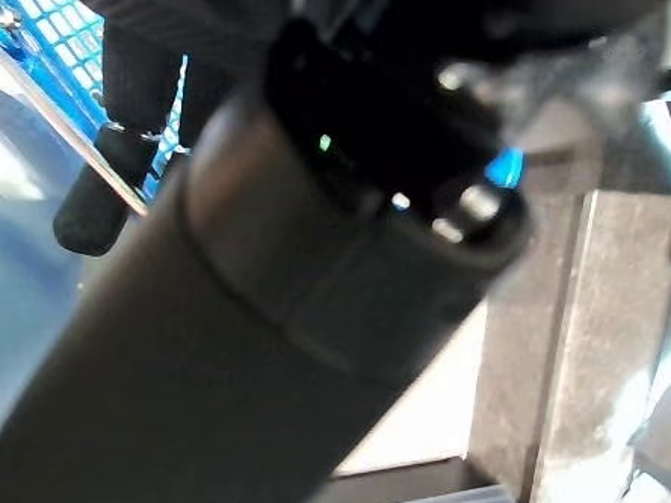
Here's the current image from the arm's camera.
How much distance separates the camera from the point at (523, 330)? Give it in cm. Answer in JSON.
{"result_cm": 62.8}
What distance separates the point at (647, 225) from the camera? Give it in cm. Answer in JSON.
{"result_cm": 56.9}
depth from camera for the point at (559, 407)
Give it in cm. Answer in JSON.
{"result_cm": 58.9}
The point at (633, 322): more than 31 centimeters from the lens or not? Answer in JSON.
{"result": true}
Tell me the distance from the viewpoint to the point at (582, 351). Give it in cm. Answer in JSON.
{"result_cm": 57.9}
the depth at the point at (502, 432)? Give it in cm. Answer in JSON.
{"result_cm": 66.5}
